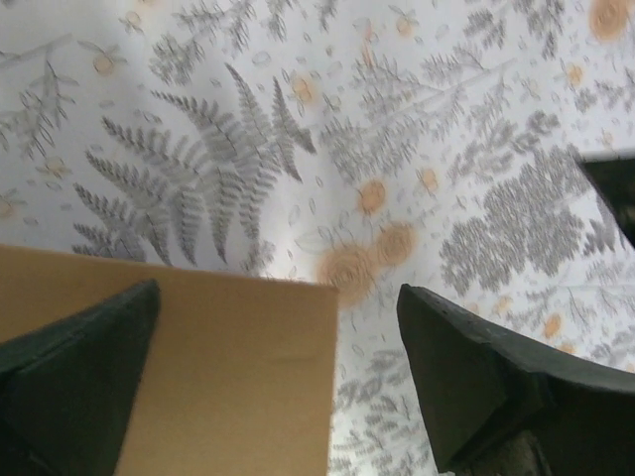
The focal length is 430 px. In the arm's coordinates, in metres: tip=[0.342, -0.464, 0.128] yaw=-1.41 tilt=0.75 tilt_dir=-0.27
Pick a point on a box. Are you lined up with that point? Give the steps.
Box: at (230, 416)
Spot straight below the gripper: (270, 287)
Offset right in the image ≈ -0.018 m
Offset up in the image ≈ -0.046 m
Image right, in the arm's axes = (cos(yaw), sin(yaw)) = (cos(-1.41), sin(-1.41)) = (0.160, -0.987)
Image up, in the arm's axes = (-sin(yaw), cos(yaw)) = (0.987, 0.160)
Move = offset right × image right + offset up × image up = -0.018 × (0.160, -0.987) + (-0.046) × (0.987, 0.160) = (-0.048, 0.010) m
New position = tip + move = (0.342, -0.464) + (-0.048, 0.010) = (0.294, -0.454) m
Distance to move = √((-0.048)² + 0.010²) = 0.049 m
Lined up (within 0.02 m)? 0.049 ≥ 0.02, so no
